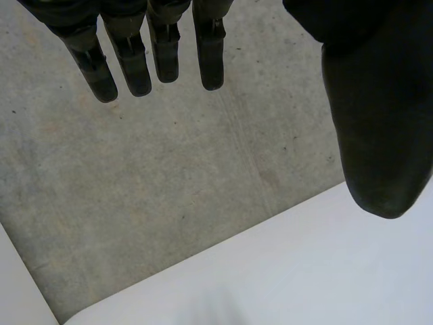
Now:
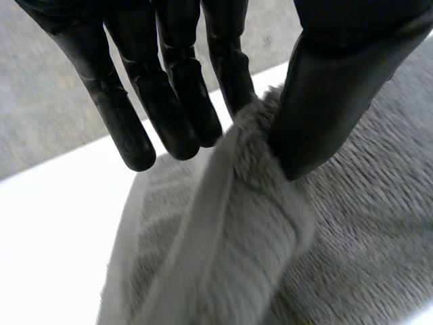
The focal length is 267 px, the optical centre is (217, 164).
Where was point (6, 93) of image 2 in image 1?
[88, 233]
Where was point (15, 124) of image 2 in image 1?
[93, 259]
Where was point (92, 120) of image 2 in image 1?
[159, 251]
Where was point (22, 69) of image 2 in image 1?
[103, 210]
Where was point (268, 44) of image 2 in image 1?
[331, 162]
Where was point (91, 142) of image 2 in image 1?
[158, 273]
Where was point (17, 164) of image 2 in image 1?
[90, 297]
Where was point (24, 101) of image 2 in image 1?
[102, 238]
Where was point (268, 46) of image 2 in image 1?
[332, 163]
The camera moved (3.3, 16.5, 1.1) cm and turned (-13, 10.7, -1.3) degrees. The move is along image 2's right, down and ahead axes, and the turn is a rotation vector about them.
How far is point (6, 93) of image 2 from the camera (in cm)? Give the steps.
Same point in image 1: (88, 233)
Lens distortion: small
Corrected for the turn = (88, 233) rotated by (13, -10.7, 1.3) degrees = (24, 171)
Shift in y = 171 - 93 = 78 px
Pixels from centre = 171 - 164 = 7 px
Depth = (focal length · move down - pixels from centre · move ahead) / shift = (267 · 16.5 - 7 · 1.1) / 78 = (4405.5 - 7.7) / 78 = 4397.8 / 78 = 56.4 cm
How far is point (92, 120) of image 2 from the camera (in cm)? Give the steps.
Same point in image 1: (159, 251)
Lens distortion: small
Corrected for the turn = (159, 251) rotated by (13, -10.7, 1.3) degrees = (107, 189)
Shift in y = 189 - 120 = 69 px
Pixels from centre = 189 - 164 = 25 px
Depth = (focal length · move down - pixels from centre · move ahead) / shift = (267 · 16.5 - 25 · 1.1) / 69 = (4405.5 - 27.5) / 69 = 4378 / 69 = 63.4 cm
